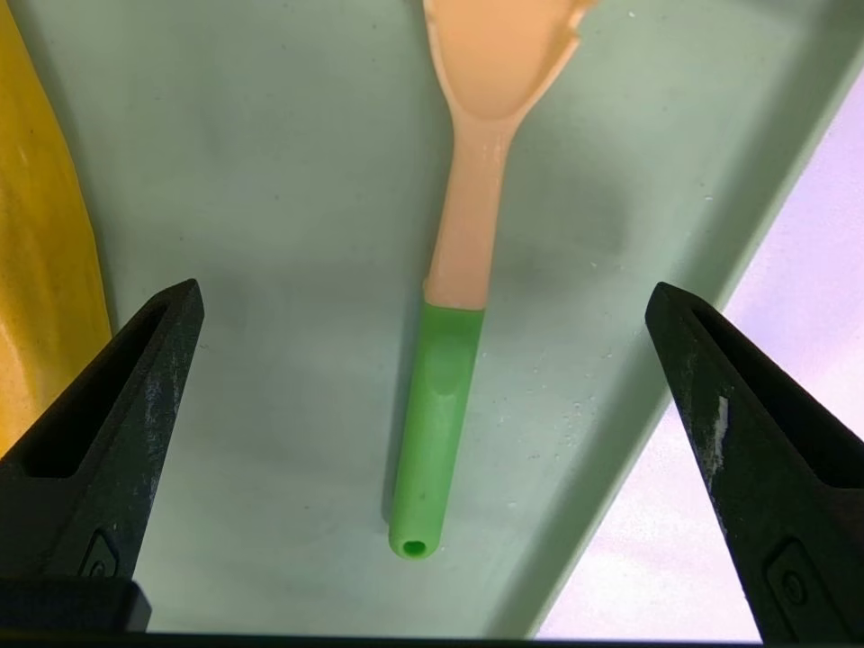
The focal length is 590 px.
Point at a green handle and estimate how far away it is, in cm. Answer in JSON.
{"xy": [449, 327], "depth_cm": 13.3}
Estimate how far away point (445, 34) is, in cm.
11.5
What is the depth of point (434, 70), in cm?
12.7
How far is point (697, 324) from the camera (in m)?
0.099
